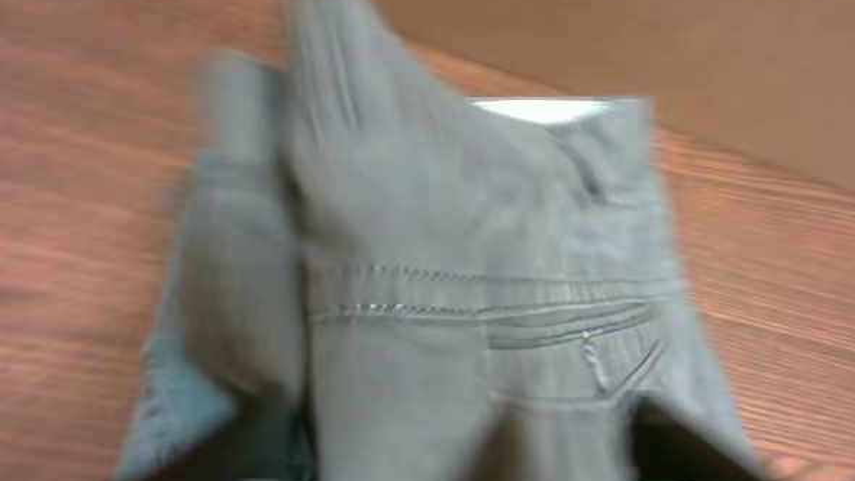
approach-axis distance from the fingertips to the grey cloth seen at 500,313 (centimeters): 18.5
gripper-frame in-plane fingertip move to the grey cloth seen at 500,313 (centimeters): 2.3 to the right / 10.6 down
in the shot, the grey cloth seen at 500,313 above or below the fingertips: above
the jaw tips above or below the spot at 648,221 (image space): below
